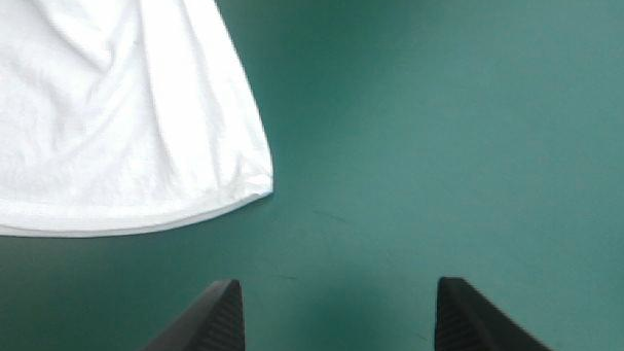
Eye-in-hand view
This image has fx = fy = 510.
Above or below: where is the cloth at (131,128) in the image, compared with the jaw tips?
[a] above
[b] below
[a] above
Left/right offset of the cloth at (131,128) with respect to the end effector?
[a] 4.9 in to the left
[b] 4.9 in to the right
[a] 4.9 in to the left
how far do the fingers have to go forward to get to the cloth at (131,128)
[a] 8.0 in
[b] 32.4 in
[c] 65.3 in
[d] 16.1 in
[a] 8.0 in
